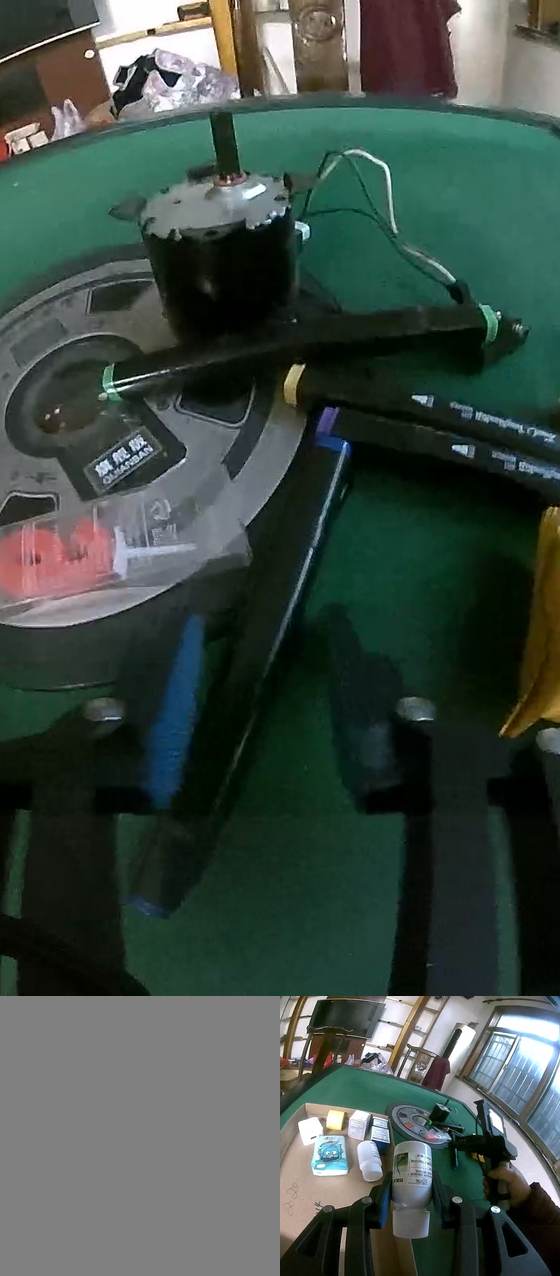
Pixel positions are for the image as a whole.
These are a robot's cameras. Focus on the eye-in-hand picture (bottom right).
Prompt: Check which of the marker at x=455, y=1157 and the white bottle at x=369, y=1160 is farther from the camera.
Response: marker

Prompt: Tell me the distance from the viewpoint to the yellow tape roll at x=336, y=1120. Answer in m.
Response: 0.21

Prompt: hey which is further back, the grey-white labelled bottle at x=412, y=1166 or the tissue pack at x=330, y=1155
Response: tissue pack

